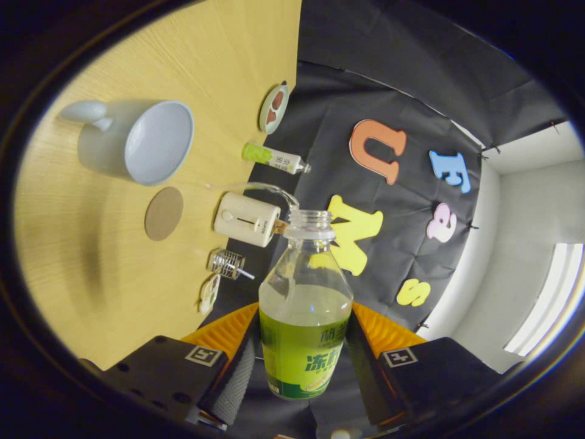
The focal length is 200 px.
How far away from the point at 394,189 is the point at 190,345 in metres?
0.966

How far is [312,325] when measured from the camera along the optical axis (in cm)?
9.4

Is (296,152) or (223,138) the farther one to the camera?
(296,152)

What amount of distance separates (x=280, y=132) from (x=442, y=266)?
1.253 m

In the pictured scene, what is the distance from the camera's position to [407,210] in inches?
33.83

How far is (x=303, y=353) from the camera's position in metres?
0.092

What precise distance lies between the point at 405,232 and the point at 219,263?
864mm

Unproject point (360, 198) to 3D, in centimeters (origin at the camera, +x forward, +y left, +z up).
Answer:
(82.9, -29.8, 10.8)

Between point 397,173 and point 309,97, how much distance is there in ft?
1.915

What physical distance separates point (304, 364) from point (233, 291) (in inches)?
32.83

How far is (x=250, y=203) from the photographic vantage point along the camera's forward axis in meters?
0.496

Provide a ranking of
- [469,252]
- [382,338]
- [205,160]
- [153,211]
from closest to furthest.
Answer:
[382,338] → [153,211] → [205,160] → [469,252]

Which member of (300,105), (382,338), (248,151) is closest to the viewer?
(382,338)

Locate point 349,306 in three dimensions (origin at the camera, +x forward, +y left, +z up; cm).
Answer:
(10.8, -3.5, -6.3)

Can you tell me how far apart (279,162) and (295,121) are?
0.368m

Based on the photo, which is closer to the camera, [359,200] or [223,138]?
[223,138]

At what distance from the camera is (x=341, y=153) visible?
2.577 feet

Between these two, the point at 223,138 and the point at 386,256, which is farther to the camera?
the point at 386,256

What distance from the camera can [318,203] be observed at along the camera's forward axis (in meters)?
0.815

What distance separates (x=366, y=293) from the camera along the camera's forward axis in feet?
2.980

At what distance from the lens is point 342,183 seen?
0.809 m

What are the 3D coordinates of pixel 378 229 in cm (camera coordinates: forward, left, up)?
(86.3, -40.5, -5.3)

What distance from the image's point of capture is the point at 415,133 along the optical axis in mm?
787
